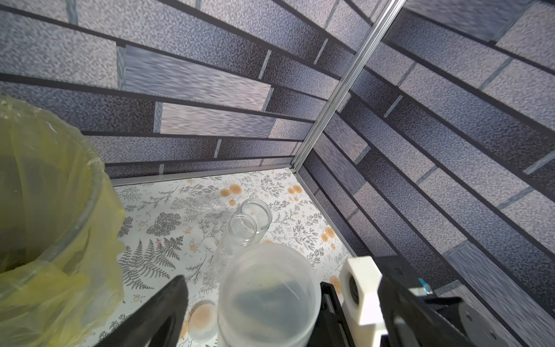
Q: From the camera's view, if a tape measure were pulled out from the loose frosted lid located at (x=203, y=320) to reach the gripper, which way would it extend, left or right?
A: right
Q: In top-left-origin pixel coordinates, is the y of the loose frosted lid located at (x=203, y=320) minus the y of the tall narrow jar located at (x=238, y=237) positive or negative?
A: positive
Q: Suppose the picture is drawn on a screen starting at its bottom row. Which shows up first, the tall narrow jar located at (x=238, y=237) or the loose frosted lid located at (x=203, y=320)?
A: the loose frosted lid
